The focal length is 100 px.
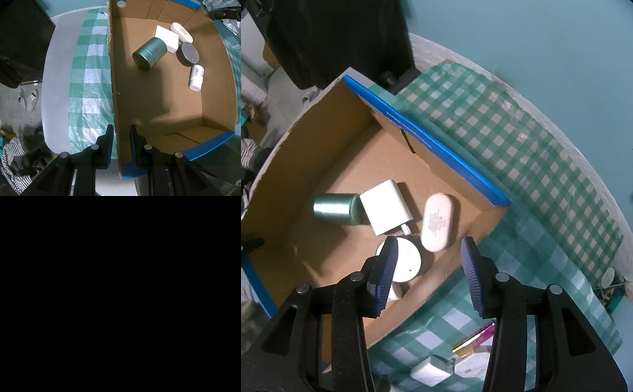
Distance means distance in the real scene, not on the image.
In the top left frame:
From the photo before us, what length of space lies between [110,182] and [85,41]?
1.798ft

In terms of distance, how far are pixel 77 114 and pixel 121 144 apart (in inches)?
4.05

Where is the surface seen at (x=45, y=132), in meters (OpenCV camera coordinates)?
(-0.178, 0.080, 0.182)

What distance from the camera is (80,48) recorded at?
0.655ft

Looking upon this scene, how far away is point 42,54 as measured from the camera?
49.9 centimetres

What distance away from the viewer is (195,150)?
3.73 inches

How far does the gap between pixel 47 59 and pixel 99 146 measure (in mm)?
242

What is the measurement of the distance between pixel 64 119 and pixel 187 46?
0.321 metres

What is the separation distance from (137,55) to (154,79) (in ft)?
0.209

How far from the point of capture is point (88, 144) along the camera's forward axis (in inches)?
7.28

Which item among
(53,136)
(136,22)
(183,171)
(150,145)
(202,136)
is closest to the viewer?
(183,171)

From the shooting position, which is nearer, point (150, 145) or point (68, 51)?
point (150, 145)

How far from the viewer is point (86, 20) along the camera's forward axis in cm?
20.6

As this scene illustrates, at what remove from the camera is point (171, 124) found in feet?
0.640

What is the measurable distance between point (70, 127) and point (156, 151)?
176mm

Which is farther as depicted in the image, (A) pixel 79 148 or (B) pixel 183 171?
(A) pixel 79 148

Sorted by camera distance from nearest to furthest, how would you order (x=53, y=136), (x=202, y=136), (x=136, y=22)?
(x=202, y=136) < (x=53, y=136) < (x=136, y=22)

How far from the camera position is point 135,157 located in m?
0.071

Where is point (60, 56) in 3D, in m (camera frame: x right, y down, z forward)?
(-0.140, -0.097, 0.196)

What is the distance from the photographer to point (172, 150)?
0.390 ft

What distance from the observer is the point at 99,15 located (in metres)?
0.207

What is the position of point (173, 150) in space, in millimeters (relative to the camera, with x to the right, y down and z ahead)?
(76, 74, 117)
